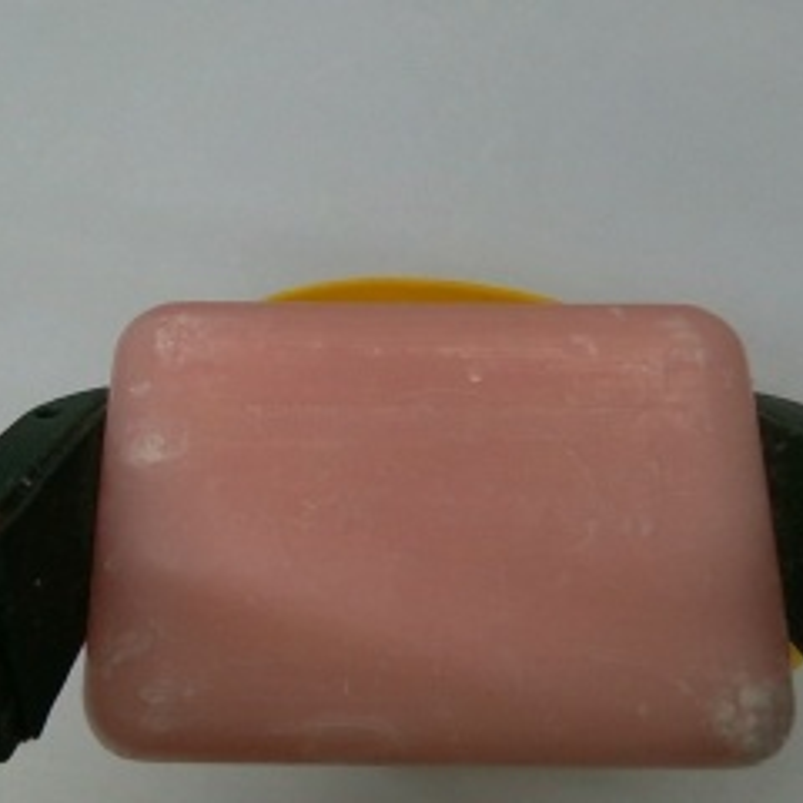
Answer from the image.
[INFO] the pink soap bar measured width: 50 millimetres
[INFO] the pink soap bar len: 74 millimetres
